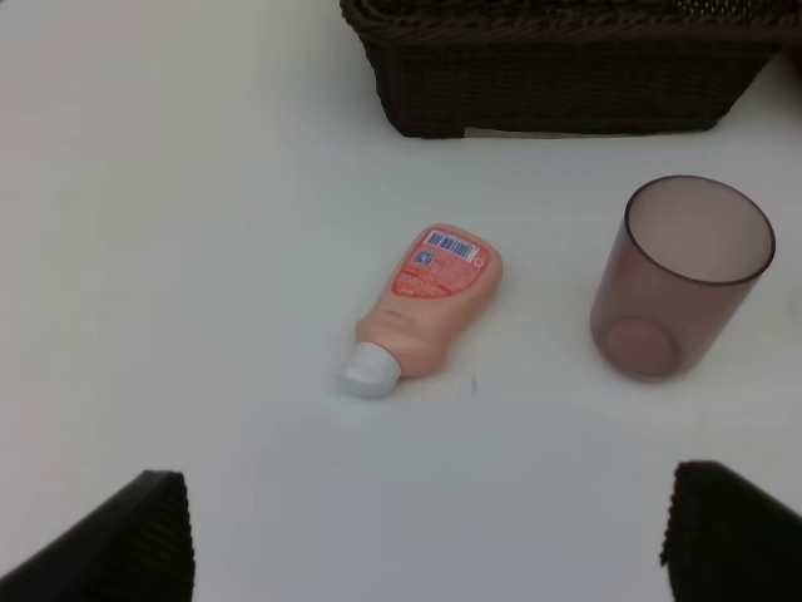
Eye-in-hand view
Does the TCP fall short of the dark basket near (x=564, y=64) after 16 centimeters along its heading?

yes

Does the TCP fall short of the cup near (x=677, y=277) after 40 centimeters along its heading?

no

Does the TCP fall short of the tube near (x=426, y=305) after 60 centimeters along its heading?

no

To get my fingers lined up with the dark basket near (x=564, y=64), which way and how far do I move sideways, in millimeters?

96 millimeters right

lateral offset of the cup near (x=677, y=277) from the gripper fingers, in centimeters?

12.0 centimeters right

